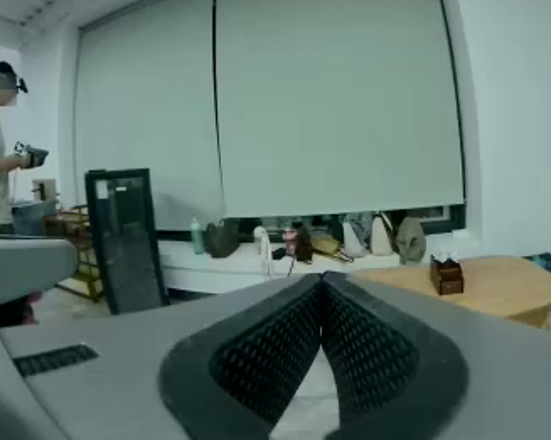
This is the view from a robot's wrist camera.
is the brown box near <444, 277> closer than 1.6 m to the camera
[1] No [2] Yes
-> 2
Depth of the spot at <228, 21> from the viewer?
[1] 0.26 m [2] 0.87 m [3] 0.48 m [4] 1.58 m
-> 4
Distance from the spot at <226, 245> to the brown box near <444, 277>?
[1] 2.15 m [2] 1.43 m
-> 2
